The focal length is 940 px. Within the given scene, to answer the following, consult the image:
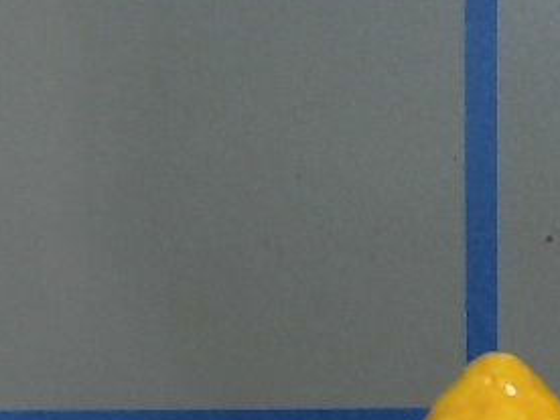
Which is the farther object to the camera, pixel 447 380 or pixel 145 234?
pixel 145 234

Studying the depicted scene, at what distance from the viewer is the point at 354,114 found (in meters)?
0.299

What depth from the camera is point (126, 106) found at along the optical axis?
0.313 metres

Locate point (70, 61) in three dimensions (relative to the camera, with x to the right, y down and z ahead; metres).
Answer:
(-0.066, -0.047, 0.318)

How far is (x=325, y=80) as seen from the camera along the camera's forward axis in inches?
11.89

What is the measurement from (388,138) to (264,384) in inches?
3.41

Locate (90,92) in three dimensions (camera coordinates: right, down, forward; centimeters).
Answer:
(-6.0, -3.7, 31.6)

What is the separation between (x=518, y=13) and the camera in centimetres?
29.3

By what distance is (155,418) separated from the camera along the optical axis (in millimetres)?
301

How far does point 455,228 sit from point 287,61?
7.5 centimetres

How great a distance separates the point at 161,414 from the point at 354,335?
0.219 ft

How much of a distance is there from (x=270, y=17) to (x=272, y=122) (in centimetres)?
3.3

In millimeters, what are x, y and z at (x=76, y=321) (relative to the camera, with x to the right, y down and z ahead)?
(-65, 36, 309)

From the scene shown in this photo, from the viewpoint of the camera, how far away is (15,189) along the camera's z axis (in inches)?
12.50

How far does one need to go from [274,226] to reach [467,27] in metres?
0.087

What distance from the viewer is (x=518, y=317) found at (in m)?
0.282

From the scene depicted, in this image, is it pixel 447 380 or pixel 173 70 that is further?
pixel 173 70

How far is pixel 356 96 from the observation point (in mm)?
300

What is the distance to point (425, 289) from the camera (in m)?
0.289

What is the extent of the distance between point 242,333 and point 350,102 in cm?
8.1

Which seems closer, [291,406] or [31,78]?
[291,406]
